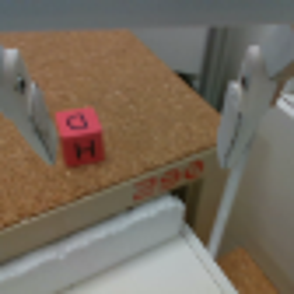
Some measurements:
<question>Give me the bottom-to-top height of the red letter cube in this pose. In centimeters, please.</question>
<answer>3.5 cm</answer>
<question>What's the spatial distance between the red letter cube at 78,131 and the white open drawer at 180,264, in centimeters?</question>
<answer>18.2 cm</answer>
